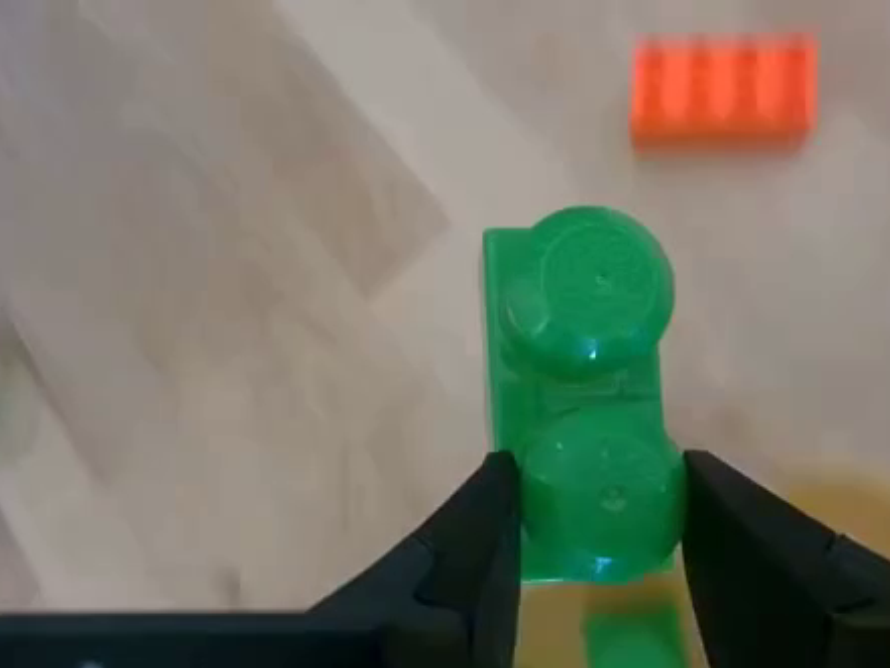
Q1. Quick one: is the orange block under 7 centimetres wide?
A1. yes

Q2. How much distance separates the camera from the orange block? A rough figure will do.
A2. Maybe 22 centimetres.

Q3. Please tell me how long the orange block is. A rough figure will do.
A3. Probably 6 centimetres.

